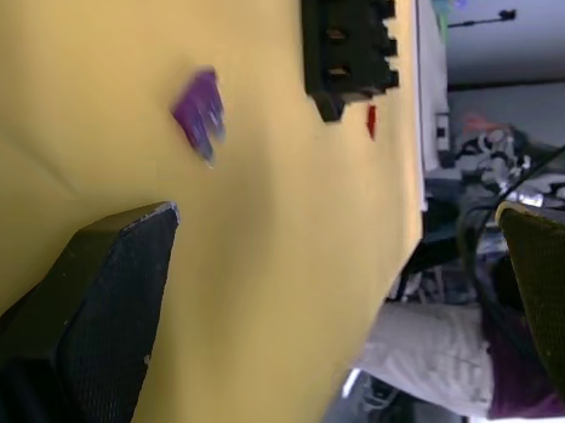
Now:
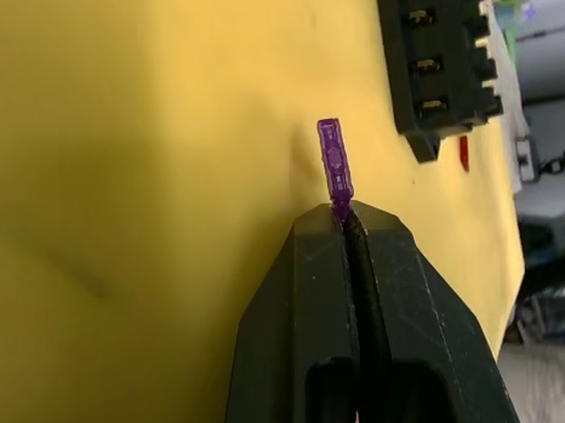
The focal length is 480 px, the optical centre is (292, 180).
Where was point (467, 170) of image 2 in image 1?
[373, 134]
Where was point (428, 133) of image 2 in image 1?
[333, 96]
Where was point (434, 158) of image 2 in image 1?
[338, 118]
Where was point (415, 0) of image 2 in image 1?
out of view
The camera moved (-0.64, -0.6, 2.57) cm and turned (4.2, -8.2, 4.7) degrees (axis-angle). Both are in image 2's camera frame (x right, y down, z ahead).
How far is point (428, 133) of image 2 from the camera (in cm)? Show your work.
Same point in image 1: (333, 96)
Lens distortion: small
With the camera's turn undone = (333, 96) rotated by (-4.2, 8.2, -4.7) degrees = (397, 125)
Shift in x = 397 - 428 = -31 px
Pixels from centre = 397 - 292 = 105 px
Depth = (focal length · move right - pixels from centre · move ahead) / shift = (480 · (-0.64) - 105 · 2.57) / (-31) = (-307.2 - 269.85) / (-31) = -577.05 / (-31) = 18.6 cm
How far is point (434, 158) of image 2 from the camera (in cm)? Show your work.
Same point in image 1: (338, 118)
Lens distortion: small
With the camera's turn undone = (338, 118) rotated by (-4.2, 8.2, -4.7) degrees = (404, 146)
Shift in x = 404 - 434 = -30 px
Pixels from centre = 404 - 292 = 112 px
Depth = (focal length · move right - pixels from centre · move ahead) / shift = (480 · (-0.64) - 112 · 2.57) / (-30) = (-307.2 - 287.84) / (-30) = -595.04 / (-30) = 19.8 cm
